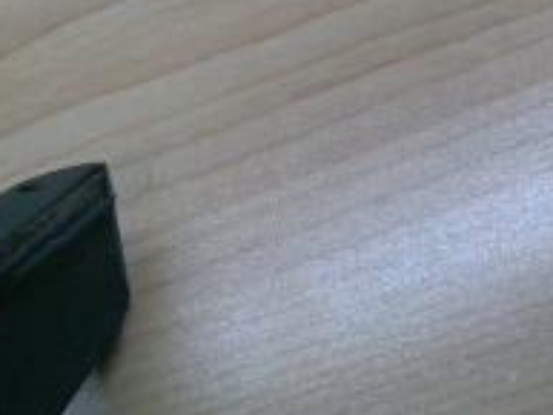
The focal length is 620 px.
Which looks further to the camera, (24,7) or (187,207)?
(24,7)

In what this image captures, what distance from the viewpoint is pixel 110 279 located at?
8.8cm

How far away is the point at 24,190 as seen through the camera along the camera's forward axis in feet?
0.27

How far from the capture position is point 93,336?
85mm

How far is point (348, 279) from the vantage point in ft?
0.33

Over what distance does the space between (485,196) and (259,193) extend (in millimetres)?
38

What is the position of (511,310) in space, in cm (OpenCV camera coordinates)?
(3.7, 1.6, 9.4)

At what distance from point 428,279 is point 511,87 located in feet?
0.13

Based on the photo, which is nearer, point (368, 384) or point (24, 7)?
point (368, 384)

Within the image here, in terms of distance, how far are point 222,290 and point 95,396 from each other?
0.02m

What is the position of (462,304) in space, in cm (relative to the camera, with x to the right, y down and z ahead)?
(3.0, 1.6, 9.6)

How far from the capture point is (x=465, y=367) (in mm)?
92

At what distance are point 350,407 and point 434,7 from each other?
7.5 cm

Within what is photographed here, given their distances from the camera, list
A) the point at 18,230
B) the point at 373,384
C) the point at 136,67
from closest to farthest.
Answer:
the point at 18,230
the point at 373,384
the point at 136,67

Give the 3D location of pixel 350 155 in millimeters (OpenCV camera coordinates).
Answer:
(13, -9, 108)

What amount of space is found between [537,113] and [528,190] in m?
0.01

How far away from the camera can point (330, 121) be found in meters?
0.11

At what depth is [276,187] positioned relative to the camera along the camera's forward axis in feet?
0.35

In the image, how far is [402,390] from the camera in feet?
0.30

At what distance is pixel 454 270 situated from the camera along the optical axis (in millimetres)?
98

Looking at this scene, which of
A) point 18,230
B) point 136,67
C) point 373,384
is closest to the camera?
point 18,230

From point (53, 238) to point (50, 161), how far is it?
1.70 inches
